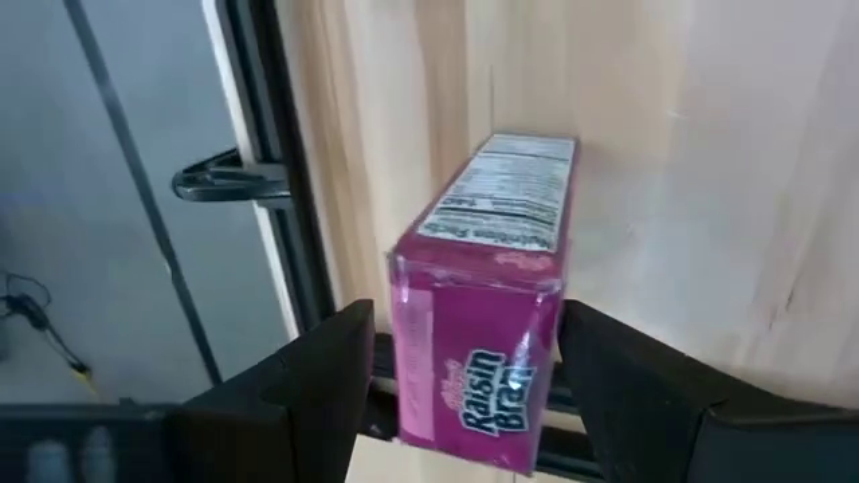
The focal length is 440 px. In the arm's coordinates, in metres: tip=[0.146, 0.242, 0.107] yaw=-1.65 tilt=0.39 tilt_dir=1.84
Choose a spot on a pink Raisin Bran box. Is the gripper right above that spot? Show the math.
Pink Raisin Bran box: pixel (486, 315)
Going straight down, the gripper lands at: (472, 320)
Error right in the image ≈ 0.007 m
Error up in the image ≈ 0.014 m
Image right, in the arm's axes = (cos(yaw), sin(yaw)) = (cos(-1.65), sin(-1.65)) = (-0.079, -0.997)
Image up, in the arm's axes = (-sin(yaw), cos(yaw)) = (0.997, -0.079)
Move = error right × image right + error up × image up = 0.007 × (-0.079, -0.997) + 0.014 × (0.997, -0.079) = (0.013, -0.008) m
New position = tip + move = (0.146, 0.242) + (0.013, -0.008) = (0.159, 0.234) m
Distance to move = √(0.013² + (-0.008)²) = 0.015 m
Lined up (within 0.02 m)? 0.015 < 0.02, so yes
